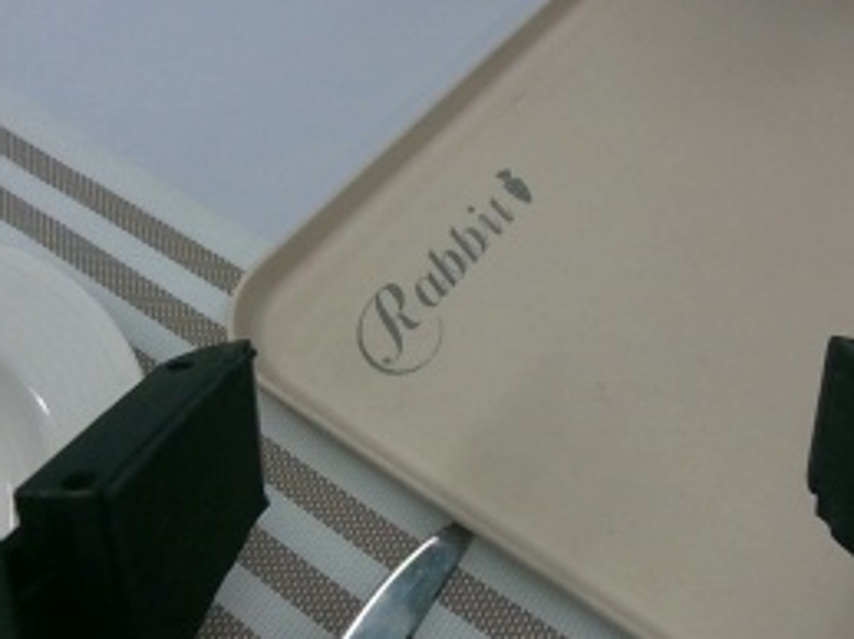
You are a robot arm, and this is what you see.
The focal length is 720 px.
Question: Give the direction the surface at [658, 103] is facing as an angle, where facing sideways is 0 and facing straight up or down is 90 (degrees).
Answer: 90

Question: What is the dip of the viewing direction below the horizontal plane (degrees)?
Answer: 55

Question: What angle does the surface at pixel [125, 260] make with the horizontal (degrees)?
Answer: 0

